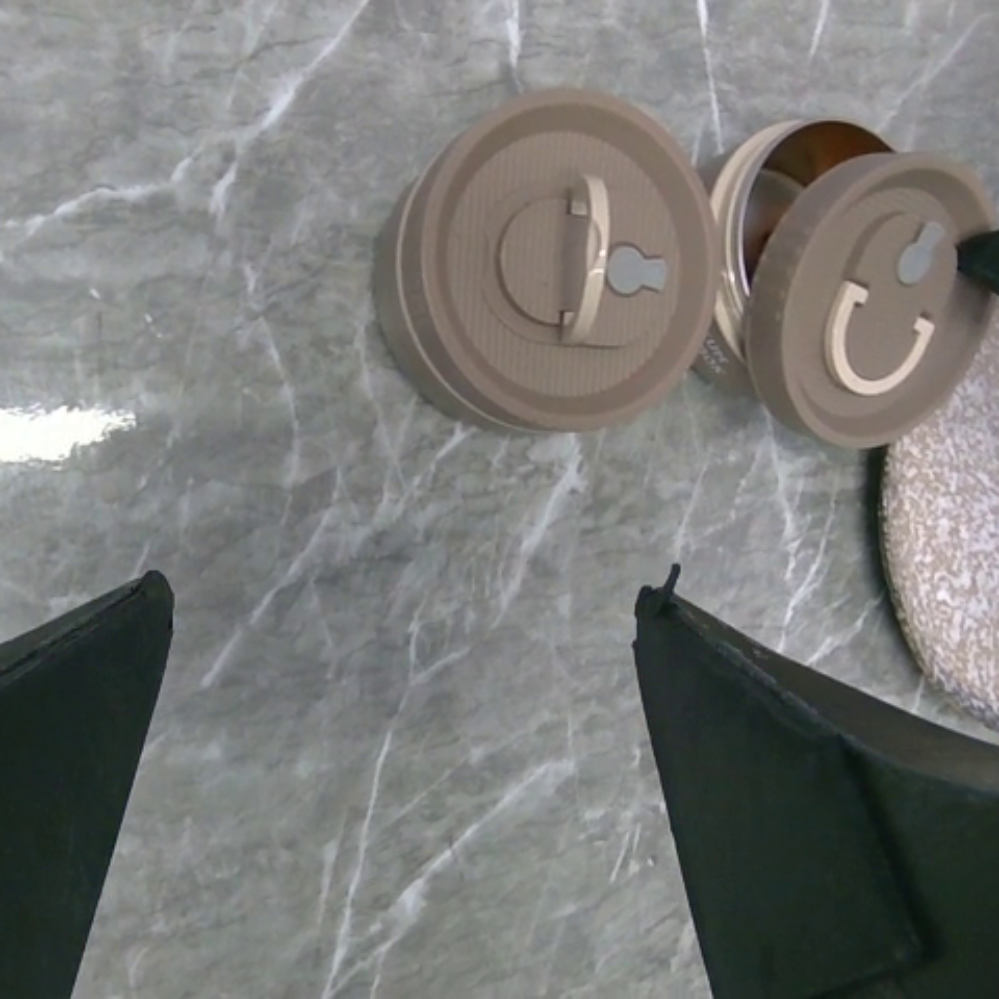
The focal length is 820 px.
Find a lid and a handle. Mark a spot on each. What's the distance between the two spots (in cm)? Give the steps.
Lid: at (544, 271), depth ≈ 27.7 cm
Handle: at (590, 202), depth ≈ 27.1 cm
Gap across the image ≈ 2.6 cm
Depth gap = 27.7 − 27.1 = 0.6 cm
Total distance = √(gap across the image² + depth gap²) = √(2.6² + 0.6²) = 2.7 cm
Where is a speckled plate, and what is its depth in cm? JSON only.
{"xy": [991, 488], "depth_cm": 44.3}
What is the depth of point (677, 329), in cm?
29.8
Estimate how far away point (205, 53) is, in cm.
29.5
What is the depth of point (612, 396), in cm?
29.4
